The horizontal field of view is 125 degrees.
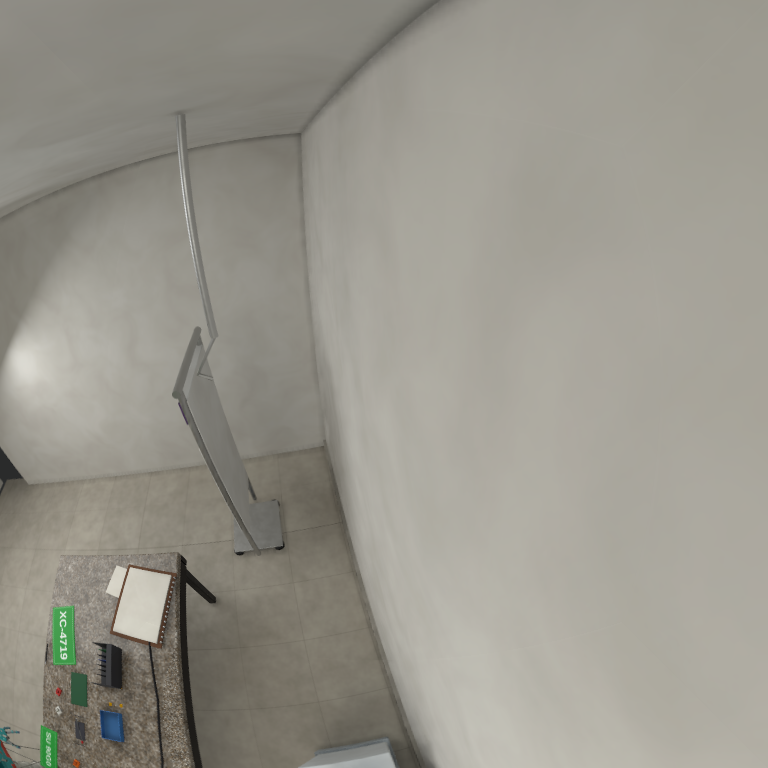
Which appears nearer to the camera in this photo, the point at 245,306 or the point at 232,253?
the point at 232,253

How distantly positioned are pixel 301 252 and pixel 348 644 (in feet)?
9.635

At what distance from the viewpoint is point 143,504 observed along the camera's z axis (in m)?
2.890

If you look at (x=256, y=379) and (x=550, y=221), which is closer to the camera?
(x=550, y=221)

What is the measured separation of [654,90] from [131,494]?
424.7 cm

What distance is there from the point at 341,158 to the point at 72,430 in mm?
3779

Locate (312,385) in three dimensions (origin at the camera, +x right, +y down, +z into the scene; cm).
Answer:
(-66.2, 1.4, 321.3)

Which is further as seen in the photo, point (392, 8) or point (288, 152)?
point (288, 152)

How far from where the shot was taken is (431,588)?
0.619 metres

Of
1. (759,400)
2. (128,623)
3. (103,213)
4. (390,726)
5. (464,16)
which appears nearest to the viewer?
(759,400)

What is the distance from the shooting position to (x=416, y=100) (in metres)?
0.338

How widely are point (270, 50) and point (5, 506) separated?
549.2 cm

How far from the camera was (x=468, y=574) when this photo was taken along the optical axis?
0.431 meters

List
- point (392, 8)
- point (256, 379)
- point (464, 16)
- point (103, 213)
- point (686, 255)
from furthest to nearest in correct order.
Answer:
point (256, 379) → point (103, 213) → point (392, 8) → point (464, 16) → point (686, 255)

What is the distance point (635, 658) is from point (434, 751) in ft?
5.097

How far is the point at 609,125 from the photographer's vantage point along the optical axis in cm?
12.9

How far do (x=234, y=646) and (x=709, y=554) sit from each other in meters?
2.932

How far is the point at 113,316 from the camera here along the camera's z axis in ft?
7.321

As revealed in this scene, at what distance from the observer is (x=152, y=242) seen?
2.045m

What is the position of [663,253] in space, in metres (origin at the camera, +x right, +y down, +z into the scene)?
(0.138, -0.064, 0.127)

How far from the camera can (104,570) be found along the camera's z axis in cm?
160.9

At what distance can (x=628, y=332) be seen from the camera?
6.35 inches

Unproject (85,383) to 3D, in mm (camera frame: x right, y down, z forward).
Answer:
(-2761, -5, 2435)
